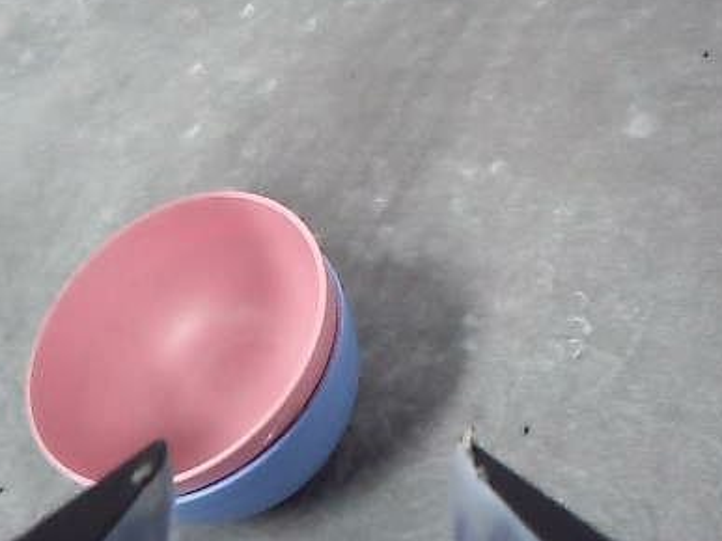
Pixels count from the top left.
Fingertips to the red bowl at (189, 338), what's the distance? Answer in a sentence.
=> The Euclidean distance from the gripper fingertips to the red bowl at (189, 338) is 318 millimeters.
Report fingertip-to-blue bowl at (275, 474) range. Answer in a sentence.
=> The Euclidean distance from the gripper fingertips to the blue bowl at (275, 474) is 216 millimeters.
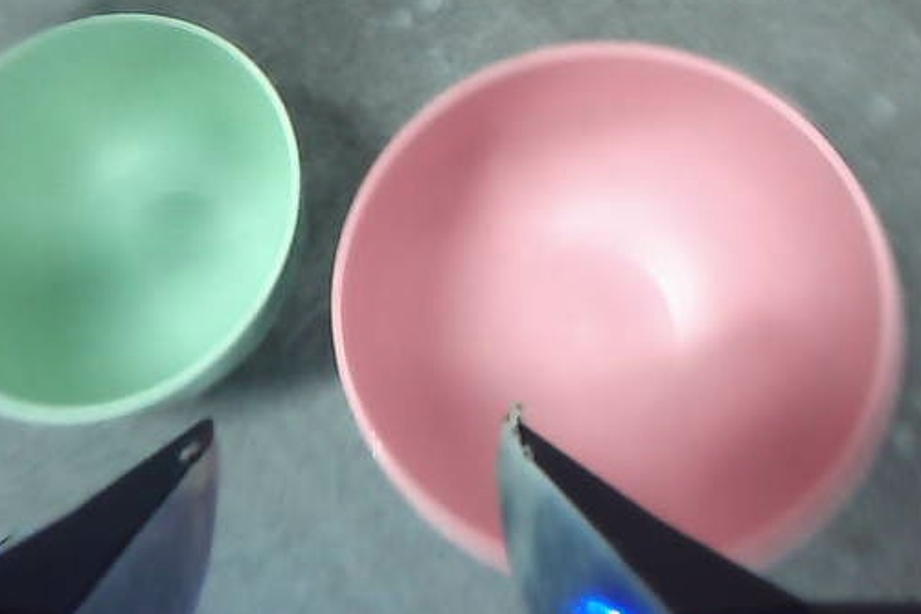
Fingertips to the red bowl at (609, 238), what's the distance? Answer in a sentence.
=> The Euclidean distance from the gripper fingertips to the red bowl at (609, 238) is 196 millimeters.
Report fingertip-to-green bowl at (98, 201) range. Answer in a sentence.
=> The Euclidean distance from the gripper fingertips to the green bowl at (98, 201) is 253 millimeters.
